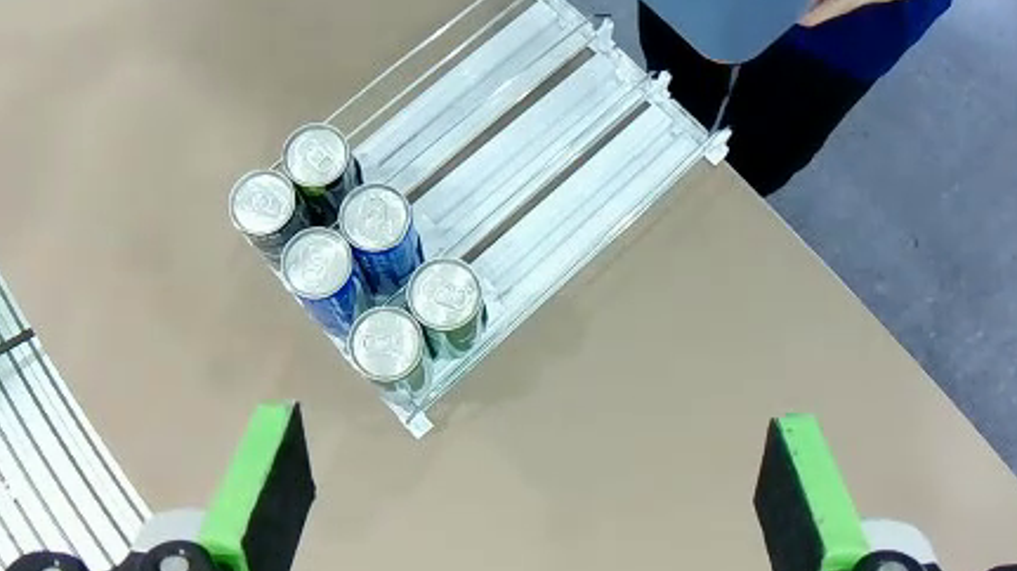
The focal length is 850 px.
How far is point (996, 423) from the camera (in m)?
1.60
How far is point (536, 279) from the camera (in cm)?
72.5
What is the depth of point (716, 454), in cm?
68.5
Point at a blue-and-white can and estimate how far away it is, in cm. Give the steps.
Position in the image: (376, 225)
Edge pixels: (353, 250), (413, 224)
Span in pixels = √((413 - 353)² + (250 - 224)²) = 65 px
True span ≈ 4.7 cm
Distance from the camera = focal length × true span / span in pixels = 850 × 4.7 / 65 = 61.5 cm
